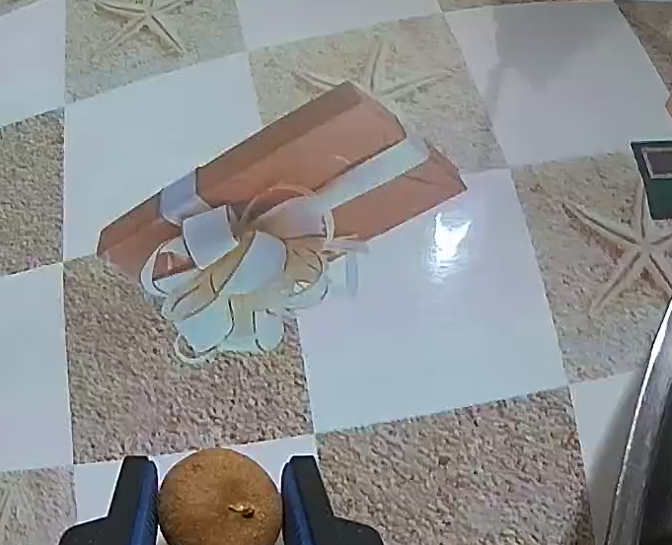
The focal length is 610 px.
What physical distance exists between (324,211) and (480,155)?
1.90 inches

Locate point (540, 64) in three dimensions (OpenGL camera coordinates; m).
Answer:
(0.067, 0.066, -0.179)

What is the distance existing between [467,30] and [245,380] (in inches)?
5.18

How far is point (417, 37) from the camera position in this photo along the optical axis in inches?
7.32

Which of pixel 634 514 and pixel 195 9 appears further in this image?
pixel 195 9

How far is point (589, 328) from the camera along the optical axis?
151 mm

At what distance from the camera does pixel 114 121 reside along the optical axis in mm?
185

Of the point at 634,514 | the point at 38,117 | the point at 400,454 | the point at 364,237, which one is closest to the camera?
the point at 634,514

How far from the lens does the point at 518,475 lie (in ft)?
0.46

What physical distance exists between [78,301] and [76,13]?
12.2cm

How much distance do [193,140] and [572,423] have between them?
13.5cm

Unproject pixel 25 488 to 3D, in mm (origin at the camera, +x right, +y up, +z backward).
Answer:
(-85, -61, -145)

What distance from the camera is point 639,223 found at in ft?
0.52

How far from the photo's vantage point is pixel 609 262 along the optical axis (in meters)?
0.16

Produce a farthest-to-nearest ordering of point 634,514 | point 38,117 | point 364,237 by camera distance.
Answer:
point 38,117 → point 364,237 → point 634,514

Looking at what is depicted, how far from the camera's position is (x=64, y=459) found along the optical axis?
0.15m

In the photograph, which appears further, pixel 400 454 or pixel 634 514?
pixel 400 454

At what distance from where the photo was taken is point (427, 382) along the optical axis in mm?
149

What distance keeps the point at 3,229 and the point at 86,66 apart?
6.7cm

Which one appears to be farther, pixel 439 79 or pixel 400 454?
pixel 439 79

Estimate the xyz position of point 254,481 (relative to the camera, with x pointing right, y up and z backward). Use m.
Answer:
(-0.015, -0.041, -0.112)

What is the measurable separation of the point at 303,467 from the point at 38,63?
17.9 centimetres

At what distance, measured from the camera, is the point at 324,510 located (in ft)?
0.32
